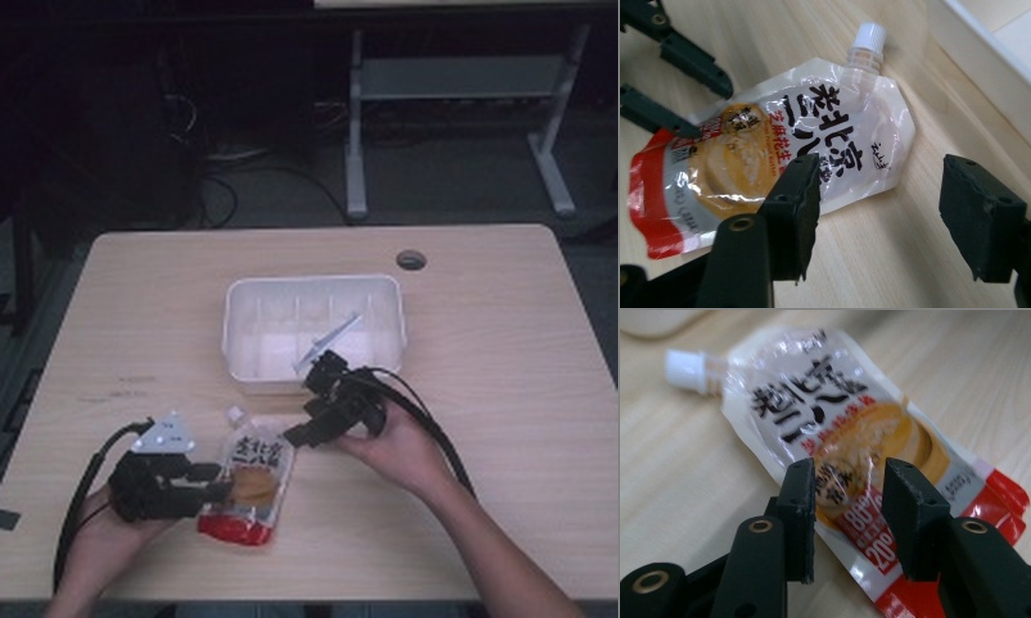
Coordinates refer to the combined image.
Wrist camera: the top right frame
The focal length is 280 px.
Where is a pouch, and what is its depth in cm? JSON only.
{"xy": [774, 154], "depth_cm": 15.6}
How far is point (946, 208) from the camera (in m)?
0.096
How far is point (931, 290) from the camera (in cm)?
13.3
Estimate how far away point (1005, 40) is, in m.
0.161
